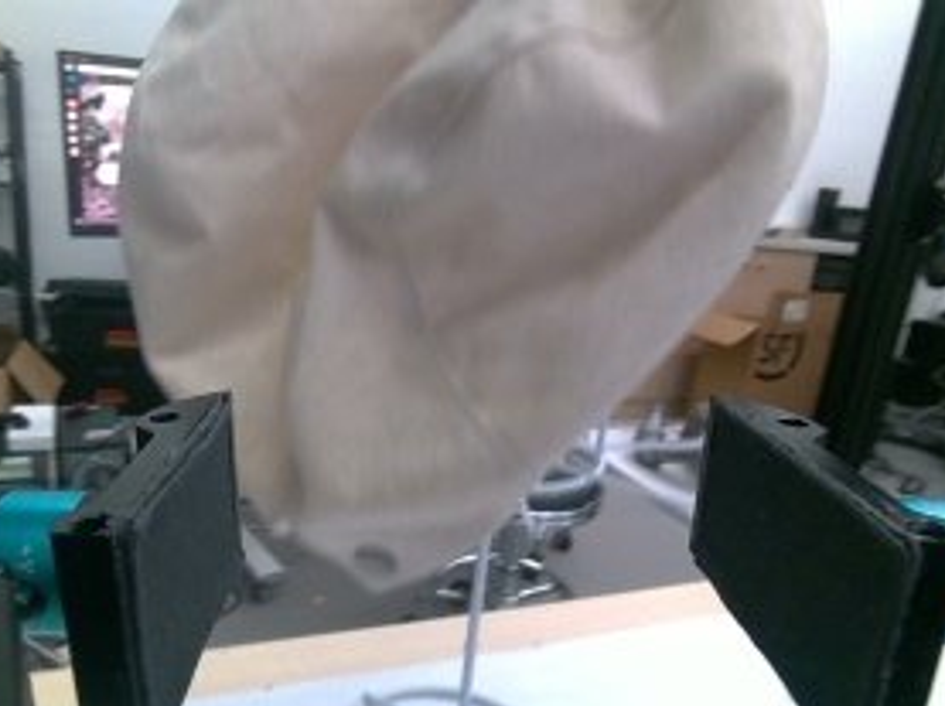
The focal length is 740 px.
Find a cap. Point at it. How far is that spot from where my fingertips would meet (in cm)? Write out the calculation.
Where the fingertips would meet: at (459, 458), depth ≈ 11.4 cm
Cap: at (458, 257), depth ≈ 17.4 cm
Ahead = object depth - fingertip depth = 17.4 - 11.4 = 6.0 cm
Right of the fingertips ≈ 0.5 cm
Down from the fingertips ≈ -4.3 cm
Straight-line distance = √(ahead² + right² + down²) = √(6.0² + 0.5² + (-4.3)²) = 7.4 cm
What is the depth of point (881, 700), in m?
0.071
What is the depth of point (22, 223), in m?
2.750
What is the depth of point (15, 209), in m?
2.727
